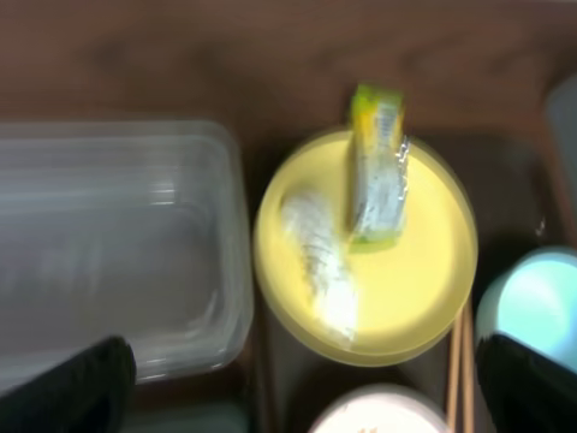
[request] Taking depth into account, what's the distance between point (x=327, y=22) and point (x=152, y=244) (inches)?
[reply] 11 in.
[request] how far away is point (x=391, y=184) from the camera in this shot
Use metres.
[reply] 0.31 m.
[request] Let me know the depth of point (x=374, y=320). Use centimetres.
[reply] 32 cm.
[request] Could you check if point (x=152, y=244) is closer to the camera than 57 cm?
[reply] Yes.
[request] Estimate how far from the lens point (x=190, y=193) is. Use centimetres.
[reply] 32 cm.
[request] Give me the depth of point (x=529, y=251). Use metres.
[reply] 0.36 m.
